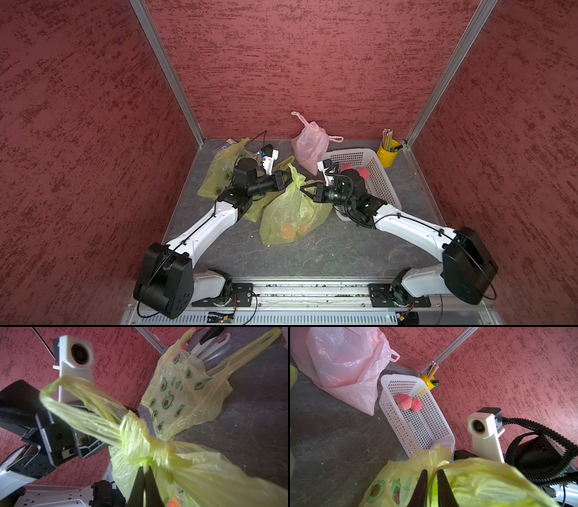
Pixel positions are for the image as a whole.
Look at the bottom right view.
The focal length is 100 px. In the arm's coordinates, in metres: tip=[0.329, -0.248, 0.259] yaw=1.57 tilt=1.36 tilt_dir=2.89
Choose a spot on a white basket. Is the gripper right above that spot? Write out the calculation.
White basket: pixel (402, 376)
Where the gripper would land: (433, 473)
Offset right in the image ≈ -0.022 m
Offset up in the image ≈ 0.332 m
Image right, in the arm's axes = (cos(yaw), sin(yaw)) = (cos(1.57), sin(1.57)) = (0.001, 1.000)
Image up, in the arm's axes = (-sin(yaw), cos(yaw)) = (-1.000, 0.001)
Move = offset right × image right + offset up × image up = -0.022 × (0.001, 1.000) + 0.332 × (-1.000, 0.001) = (-0.332, -0.022) m
Goal = tip + move = (0.329, -0.248) + (-0.332, -0.022) = (-0.003, -0.270) m
Length of the move = √((-0.332)² + (-0.022)²) = 0.333 m
Lined up (within 0.02 m)? 0.333 ≥ 0.02, so no
